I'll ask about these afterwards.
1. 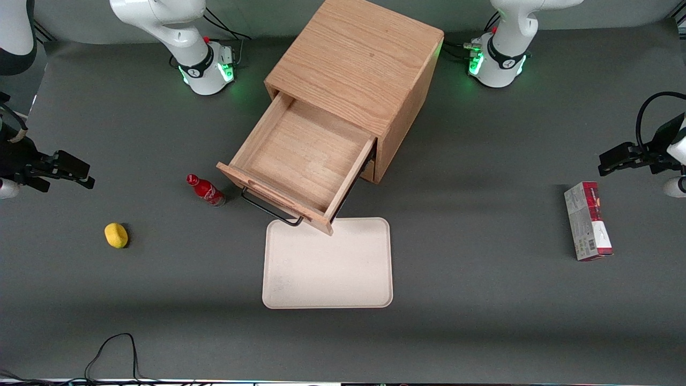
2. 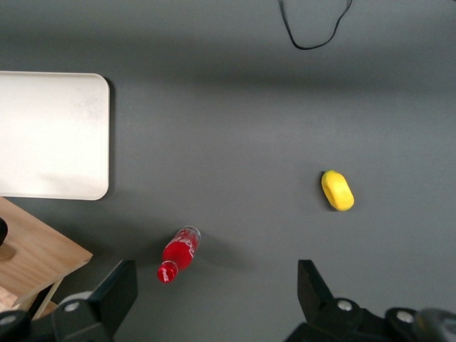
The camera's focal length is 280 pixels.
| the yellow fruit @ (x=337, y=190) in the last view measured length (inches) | 3 |
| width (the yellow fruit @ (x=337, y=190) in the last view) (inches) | 2 |
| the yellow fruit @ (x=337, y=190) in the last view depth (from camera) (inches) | 21 |
